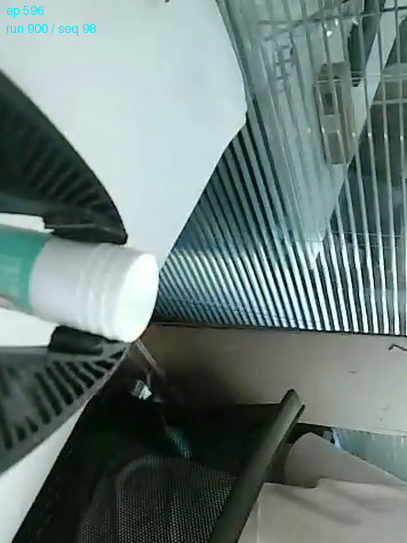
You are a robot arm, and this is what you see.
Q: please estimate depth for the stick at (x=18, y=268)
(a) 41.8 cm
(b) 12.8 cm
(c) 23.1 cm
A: b
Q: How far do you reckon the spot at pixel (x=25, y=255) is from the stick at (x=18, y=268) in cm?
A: 0.4 cm
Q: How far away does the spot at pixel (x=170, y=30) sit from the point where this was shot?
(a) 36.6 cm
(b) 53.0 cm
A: b
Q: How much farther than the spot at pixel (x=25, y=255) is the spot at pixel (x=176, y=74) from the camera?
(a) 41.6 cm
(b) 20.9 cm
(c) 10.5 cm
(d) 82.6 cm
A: a
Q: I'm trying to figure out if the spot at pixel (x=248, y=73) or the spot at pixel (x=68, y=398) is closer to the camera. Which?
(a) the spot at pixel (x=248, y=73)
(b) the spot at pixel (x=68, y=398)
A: b
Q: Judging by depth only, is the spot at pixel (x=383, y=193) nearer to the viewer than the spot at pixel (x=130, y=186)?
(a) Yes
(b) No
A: b
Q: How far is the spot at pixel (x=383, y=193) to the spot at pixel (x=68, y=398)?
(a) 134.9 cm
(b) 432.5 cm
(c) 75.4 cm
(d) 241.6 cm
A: c
